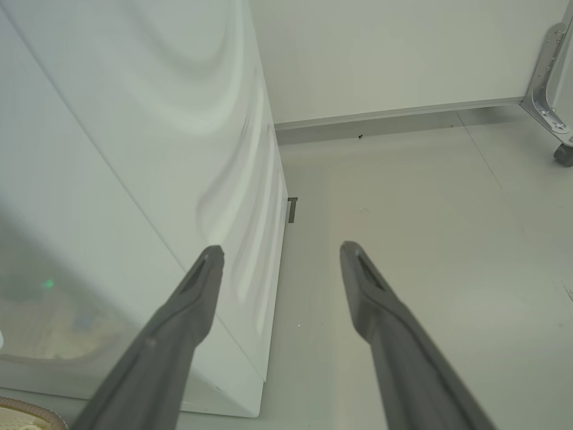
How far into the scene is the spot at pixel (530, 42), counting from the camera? roughly 596mm
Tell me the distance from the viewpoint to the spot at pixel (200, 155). roughly 238mm
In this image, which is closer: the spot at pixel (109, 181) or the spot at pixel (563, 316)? the spot at pixel (109, 181)
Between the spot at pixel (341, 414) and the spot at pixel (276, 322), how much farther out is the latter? roughly 98mm
